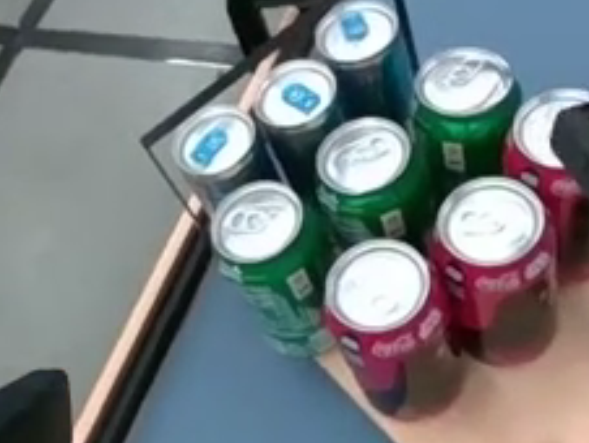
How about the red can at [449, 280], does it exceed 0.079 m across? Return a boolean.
False

